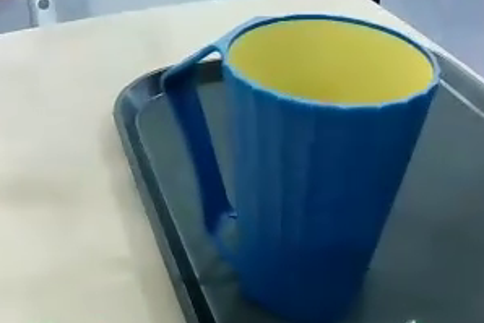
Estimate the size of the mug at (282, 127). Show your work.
True size ≈ 12.2 cm
Edge pixels: (231, 265), (325, 14)
Apparent size = √((325 - 231)² + (265 - 14)²) = 268 px
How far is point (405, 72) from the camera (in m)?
0.219
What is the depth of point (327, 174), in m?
0.200
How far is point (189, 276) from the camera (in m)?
0.278
